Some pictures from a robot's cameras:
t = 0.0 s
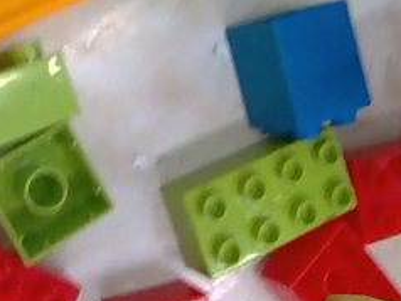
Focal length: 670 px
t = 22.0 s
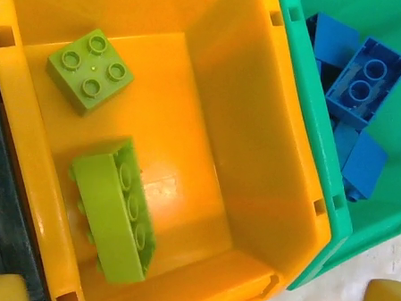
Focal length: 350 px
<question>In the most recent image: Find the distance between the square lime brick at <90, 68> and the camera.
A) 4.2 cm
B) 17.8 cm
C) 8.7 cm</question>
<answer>B</answer>
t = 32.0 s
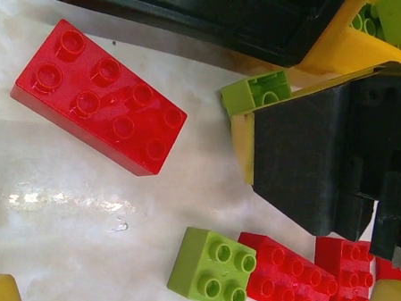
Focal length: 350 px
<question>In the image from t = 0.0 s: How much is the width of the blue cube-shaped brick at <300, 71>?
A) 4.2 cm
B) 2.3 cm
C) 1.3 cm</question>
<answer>A</answer>
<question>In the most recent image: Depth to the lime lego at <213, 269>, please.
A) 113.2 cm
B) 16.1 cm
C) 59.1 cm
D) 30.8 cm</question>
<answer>B</answer>
